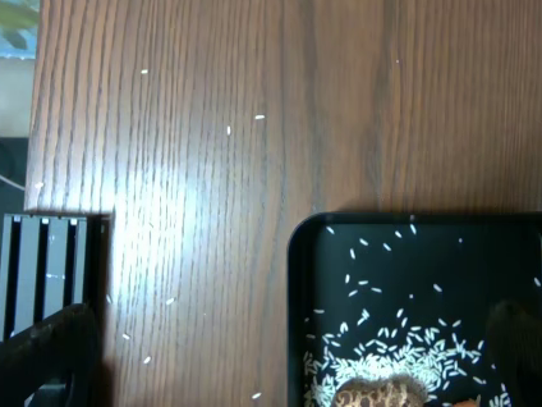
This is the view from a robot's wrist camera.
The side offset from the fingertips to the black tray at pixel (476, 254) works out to 12.7 centimeters right.
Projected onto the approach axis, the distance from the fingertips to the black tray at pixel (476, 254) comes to 16.4 centimeters.
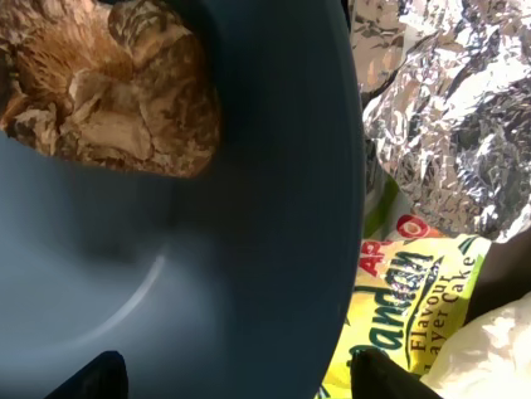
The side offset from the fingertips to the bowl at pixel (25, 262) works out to 6.7 centimeters left.
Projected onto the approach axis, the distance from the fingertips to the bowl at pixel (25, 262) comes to 4.0 centimeters.
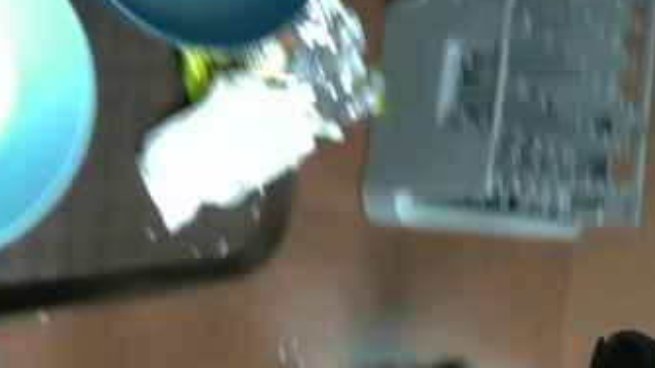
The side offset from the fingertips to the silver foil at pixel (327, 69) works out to 2.0 centimeters right.
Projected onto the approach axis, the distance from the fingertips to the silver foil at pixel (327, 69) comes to 31.3 centimeters.
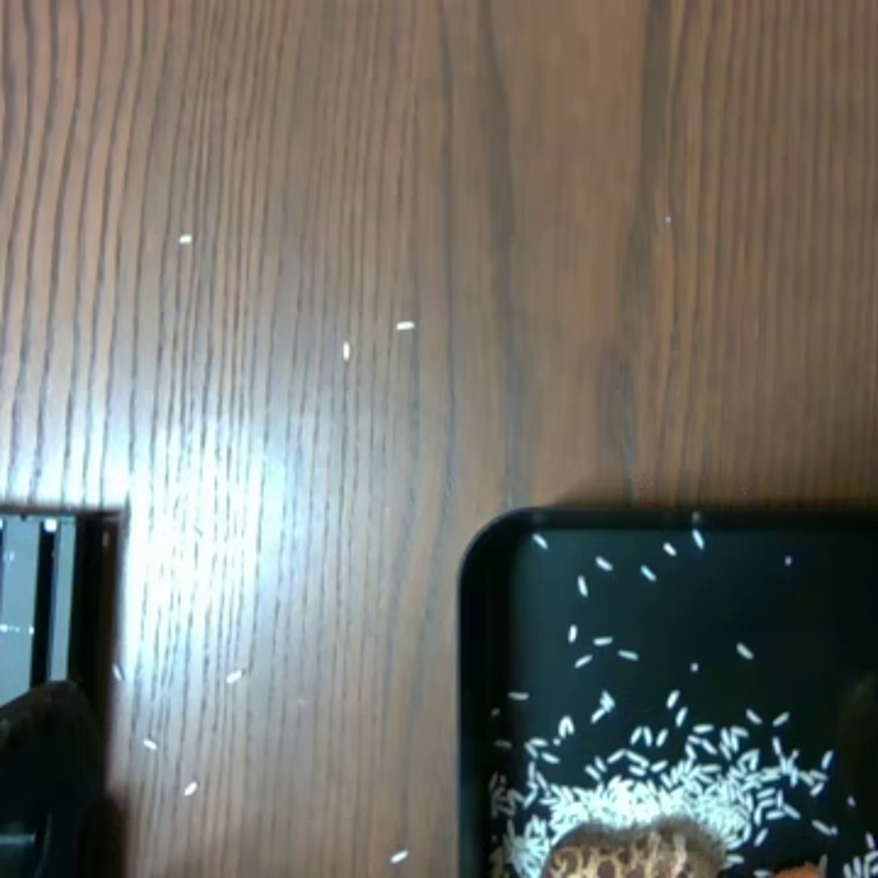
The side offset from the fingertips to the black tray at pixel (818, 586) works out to 12.7 centimeters right.
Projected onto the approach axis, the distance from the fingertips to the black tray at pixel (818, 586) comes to 16.4 centimeters.
